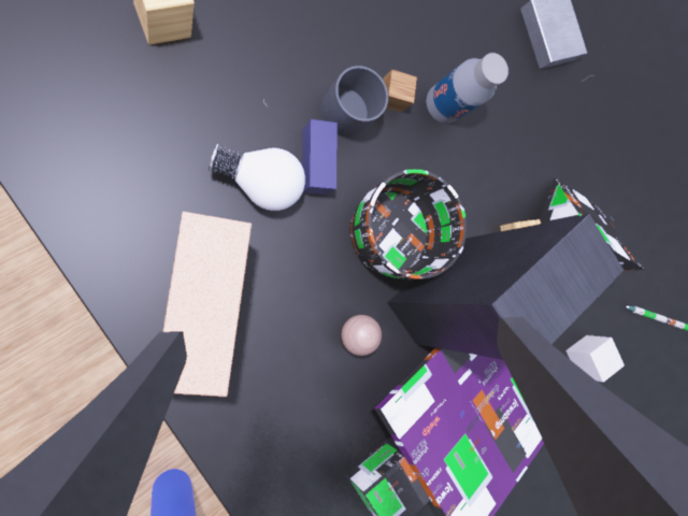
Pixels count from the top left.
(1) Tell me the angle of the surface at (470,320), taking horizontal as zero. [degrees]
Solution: 90°.
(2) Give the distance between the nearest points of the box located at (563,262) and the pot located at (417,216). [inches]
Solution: 0.2 in.
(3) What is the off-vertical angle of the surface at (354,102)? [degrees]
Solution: 90°.
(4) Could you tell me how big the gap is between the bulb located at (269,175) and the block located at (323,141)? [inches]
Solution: 0.2 in.
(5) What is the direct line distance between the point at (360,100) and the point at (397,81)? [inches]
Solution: 1.7 in.
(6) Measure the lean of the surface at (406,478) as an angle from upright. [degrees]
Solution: 90°.
